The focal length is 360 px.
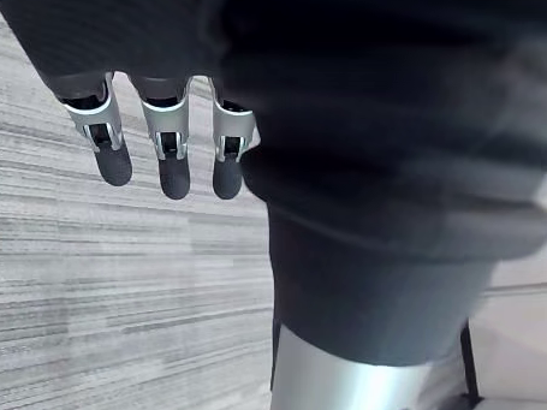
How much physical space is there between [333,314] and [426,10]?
53 mm

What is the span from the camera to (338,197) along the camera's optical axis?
0.07 m

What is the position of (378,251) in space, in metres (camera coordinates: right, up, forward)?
(0.019, -0.009, 0.068)

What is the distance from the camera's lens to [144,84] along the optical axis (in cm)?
11.0

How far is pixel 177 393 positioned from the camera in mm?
682

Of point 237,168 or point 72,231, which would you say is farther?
point 72,231

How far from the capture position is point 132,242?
68.0 centimetres

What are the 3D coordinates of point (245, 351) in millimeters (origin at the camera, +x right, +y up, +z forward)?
(-67, -351, 840)

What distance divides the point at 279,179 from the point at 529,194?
0.145 ft

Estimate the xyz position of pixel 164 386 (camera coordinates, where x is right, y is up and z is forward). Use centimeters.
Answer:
(-21.3, -35.3, 66.4)

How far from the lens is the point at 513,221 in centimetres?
6.8

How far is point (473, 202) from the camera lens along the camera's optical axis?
68 mm

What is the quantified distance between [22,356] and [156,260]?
0.28 metres

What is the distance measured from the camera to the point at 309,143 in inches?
2.63

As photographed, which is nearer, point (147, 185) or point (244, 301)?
point (147, 185)

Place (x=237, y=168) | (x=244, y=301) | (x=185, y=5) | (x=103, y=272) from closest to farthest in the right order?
(x=185, y=5) < (x=237, y=168) < (x=103, y=272) < (x=244, y=301)

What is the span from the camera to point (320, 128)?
0.211ft

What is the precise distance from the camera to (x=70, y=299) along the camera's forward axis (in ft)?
1.87

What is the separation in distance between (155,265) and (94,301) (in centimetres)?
14.0

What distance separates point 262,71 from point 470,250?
48mm

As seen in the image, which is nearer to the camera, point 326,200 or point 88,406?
point 326,200

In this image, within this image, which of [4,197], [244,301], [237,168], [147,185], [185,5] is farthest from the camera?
[244,301]
